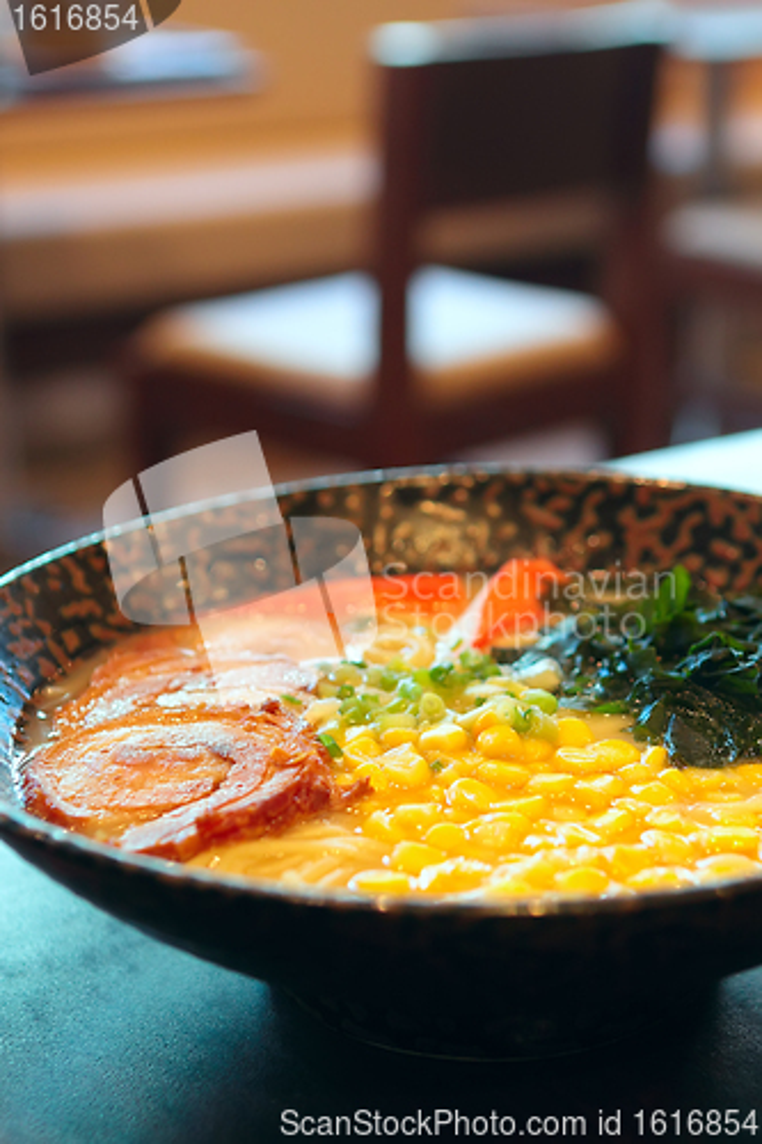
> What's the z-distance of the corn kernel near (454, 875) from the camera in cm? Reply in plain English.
Close to 40.8 centimetres.
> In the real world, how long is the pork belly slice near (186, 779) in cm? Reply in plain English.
Approximately 7.2 centimetres.
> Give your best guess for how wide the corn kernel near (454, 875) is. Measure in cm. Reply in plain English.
About 0.7 centimetres.
